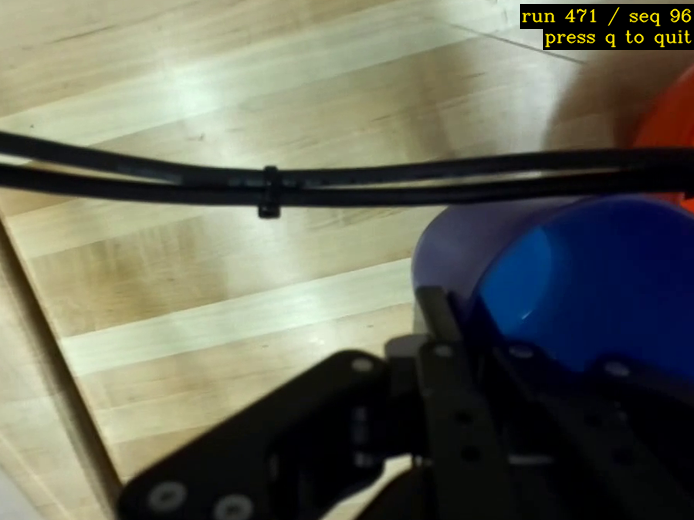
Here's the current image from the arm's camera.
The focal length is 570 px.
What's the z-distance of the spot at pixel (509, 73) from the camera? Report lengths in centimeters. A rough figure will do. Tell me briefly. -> Its depth is about 29 cm.
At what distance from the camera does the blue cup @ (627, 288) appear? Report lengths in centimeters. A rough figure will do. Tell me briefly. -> It's roughly 20 cm from the lens.
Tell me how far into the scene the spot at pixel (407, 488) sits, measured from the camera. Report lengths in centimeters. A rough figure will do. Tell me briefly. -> I'd estimate 9 cm.
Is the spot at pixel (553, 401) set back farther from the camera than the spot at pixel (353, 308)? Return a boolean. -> false
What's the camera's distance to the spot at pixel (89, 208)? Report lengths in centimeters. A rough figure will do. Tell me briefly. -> Its depth is about 32 cm.
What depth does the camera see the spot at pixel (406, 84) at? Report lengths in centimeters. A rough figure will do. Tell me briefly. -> Estimated at 29 cm.
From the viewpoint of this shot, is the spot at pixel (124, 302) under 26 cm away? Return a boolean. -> false
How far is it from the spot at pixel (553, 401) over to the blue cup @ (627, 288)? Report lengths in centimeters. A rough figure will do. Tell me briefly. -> Best guess: 11 cm.
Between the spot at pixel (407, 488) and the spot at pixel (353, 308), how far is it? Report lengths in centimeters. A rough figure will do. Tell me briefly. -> I'd say 24 cm.
